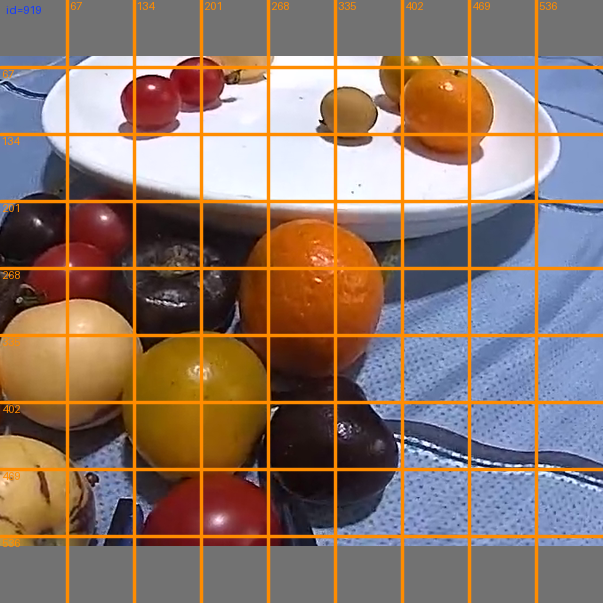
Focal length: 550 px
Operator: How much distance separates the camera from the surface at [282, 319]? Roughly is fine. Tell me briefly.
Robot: About 14 cm.
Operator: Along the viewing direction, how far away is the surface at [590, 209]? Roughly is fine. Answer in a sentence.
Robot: The camera is 25 cm from the surface at [590, 209].
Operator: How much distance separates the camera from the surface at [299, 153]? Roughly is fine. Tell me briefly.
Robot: About 26 cm from the camera.
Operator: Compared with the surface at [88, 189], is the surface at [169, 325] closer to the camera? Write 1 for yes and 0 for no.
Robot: 1
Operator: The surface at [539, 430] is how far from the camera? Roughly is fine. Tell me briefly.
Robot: Close to 16 cm.
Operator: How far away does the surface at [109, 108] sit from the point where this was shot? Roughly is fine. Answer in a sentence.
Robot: The surface at [109, 108] sits about 28 cm away.
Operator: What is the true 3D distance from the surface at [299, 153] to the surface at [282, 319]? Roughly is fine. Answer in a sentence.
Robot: That's roughly 13 cm.
